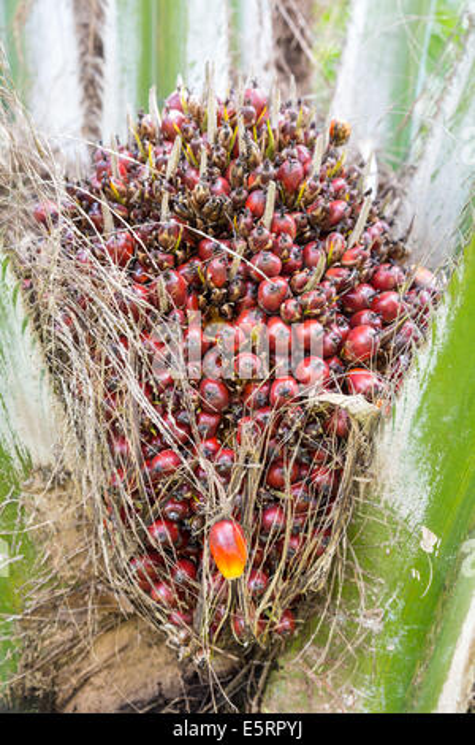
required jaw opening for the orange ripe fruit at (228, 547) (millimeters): 24
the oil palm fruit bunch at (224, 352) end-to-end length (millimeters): 398
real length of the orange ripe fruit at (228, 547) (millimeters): 40
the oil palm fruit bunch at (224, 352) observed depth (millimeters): 736
